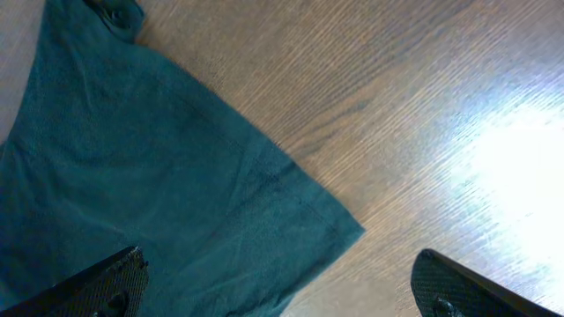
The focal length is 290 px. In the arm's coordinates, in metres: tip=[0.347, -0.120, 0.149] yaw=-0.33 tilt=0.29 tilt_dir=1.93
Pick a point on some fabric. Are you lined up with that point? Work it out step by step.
Fabric: pixel (139, 167)
Spot straight below the gripper: (315, 161)
Gap right in the image ~ -0.173 m
Gap up in the image ~ -0.015 m
Image right, in the arm's axes = (cos(yaw), sin(yaw)) = (cos(-0.33), sin(-0.33)) = (0.946, -0.324)
Image up, in the arm's axes = (-sin(yaw), cos(yaw)) = (0.324, 0.946)
Move = gap right * image right + gap up * image up = -0.173 * (0.946, -0.324) + (-0.015) * (0.324, 0.946) = (-0.169, 0.042) m
New position = tip + move = (0.347, -0.120) + (-0.169, 0.042) = (0.178, -0.078) m
Length of the move = sqrt((-0.169)**2 + 0.042**2) = 0.174 m
Lined up (within 0.02 m)? 0.174 >= 0.02, so no
